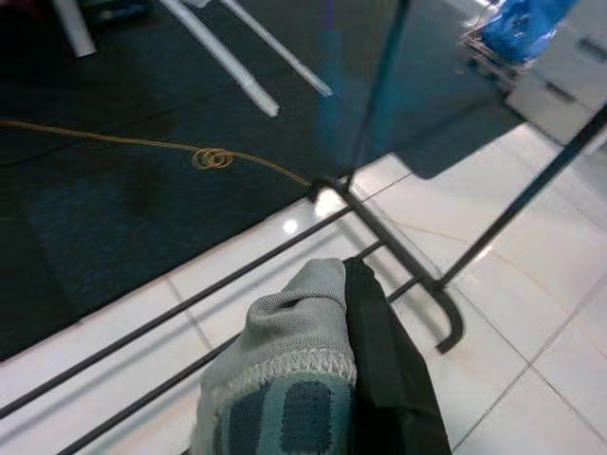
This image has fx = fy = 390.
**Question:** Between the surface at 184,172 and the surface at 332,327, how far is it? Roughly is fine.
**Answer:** 0.94 metres

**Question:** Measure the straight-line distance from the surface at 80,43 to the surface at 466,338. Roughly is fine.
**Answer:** 1.30 metres

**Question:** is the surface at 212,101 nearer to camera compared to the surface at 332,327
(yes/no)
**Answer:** no

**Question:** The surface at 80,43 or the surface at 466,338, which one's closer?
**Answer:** the surface at 466,338

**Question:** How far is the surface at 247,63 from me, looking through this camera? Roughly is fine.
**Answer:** 1.21 metres

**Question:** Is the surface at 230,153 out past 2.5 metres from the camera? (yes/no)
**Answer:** no

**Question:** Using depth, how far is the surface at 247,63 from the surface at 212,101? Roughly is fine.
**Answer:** 0.21 metres

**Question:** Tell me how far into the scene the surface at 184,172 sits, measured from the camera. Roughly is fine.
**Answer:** 0.95 metres

